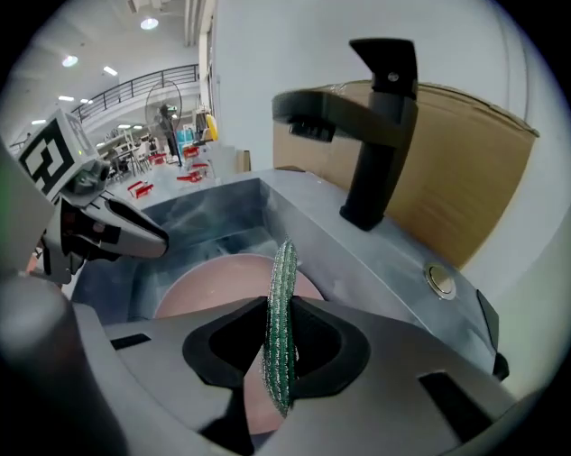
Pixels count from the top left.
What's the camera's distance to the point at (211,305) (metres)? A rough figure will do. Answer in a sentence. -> From the viewpoint of this photo, the point at (211,305) is 0.19 m away.
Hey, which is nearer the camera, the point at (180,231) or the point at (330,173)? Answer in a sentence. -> Depth-wise, of the point at (180,231) and the point at (330,173), the nearer is the point at (180,231).
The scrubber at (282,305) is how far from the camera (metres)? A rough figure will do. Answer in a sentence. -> The camera sees the scrubber at (282,305) at a depth of 0.10 m.
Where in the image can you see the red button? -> I can't tell, because I don't see any red button.
